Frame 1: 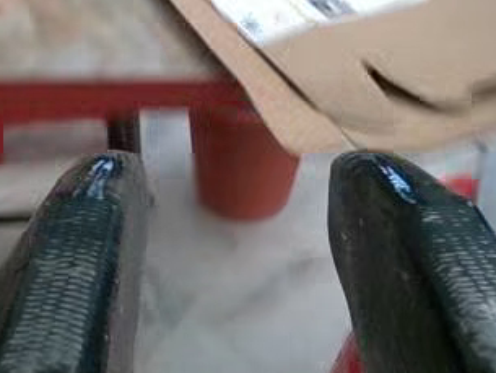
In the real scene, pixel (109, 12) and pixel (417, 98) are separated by 162 mm, point to point.
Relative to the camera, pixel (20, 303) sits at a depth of 60 mm.
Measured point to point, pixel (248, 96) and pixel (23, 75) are 102 mm apart.
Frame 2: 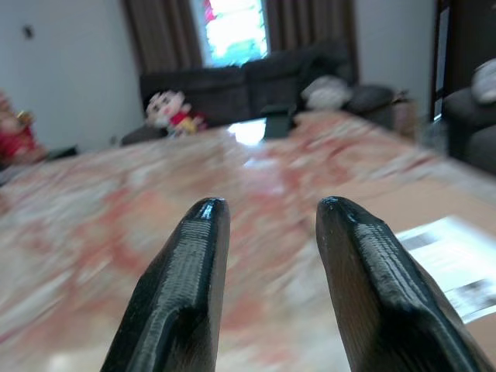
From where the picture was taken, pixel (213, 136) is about 861 mm away.
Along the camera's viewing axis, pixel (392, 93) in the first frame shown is 279 mm out.
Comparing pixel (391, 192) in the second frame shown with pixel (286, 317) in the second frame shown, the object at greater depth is pixel (391, 192) in the second frame shown.
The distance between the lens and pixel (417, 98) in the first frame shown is 278 mm.
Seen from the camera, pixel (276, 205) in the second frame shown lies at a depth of 417 mm.
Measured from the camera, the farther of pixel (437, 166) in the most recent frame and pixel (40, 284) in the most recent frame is pixel (437, 166) in the most recent frame.
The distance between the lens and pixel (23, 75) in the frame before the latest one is 283 mm.
